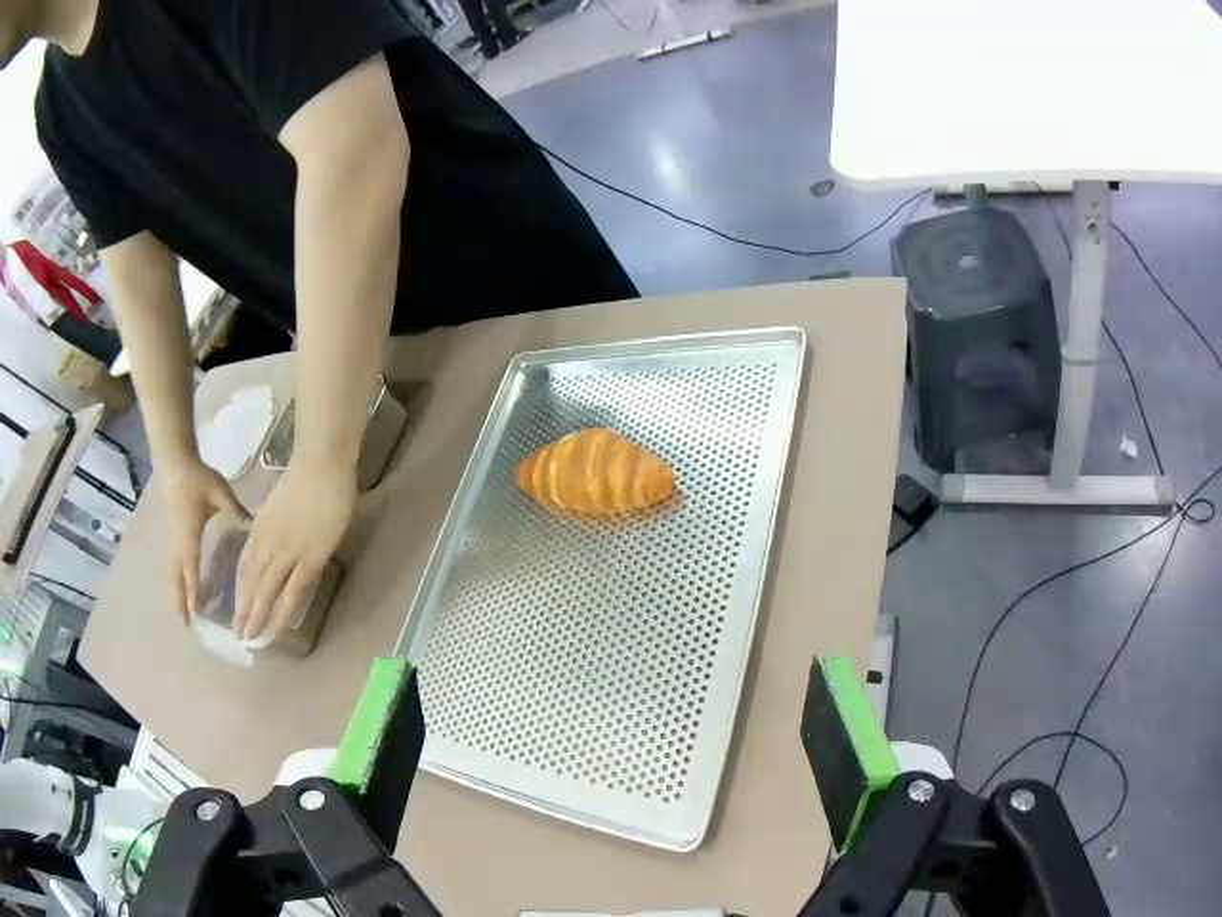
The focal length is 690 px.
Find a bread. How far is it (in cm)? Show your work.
Position in the image: (594, 472)
Edge pixels: (597, 426), (597, 518)
Apparent size = 518 − 426 = 92 px
Physical size ≈ 7.2 cm
Depth = focal length × physical size / apparent size = 690 × 7.2 / 92 = 54.0 cm
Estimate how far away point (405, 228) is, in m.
0.709
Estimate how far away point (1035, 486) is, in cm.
120.8
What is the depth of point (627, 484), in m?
0.521
